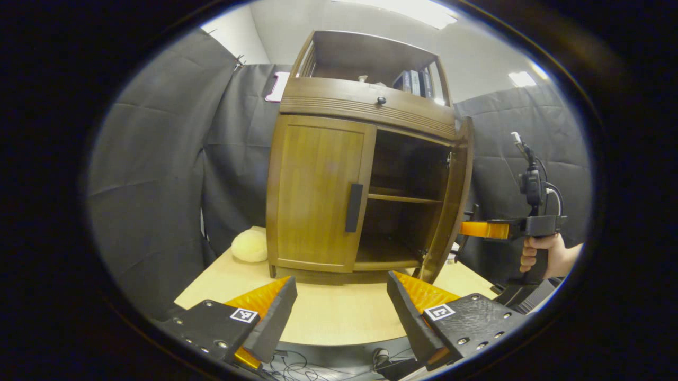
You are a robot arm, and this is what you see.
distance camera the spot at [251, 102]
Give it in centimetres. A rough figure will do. Roughly 69 cm
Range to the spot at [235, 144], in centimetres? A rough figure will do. Roughly 72 cm
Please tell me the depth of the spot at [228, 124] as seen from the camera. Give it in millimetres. Roughly 683 mm
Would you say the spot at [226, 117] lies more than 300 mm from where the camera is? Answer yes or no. Yes
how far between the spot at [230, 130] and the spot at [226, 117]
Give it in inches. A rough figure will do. Roughly 4 in
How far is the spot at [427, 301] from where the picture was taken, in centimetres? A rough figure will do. Roughly 7 cm
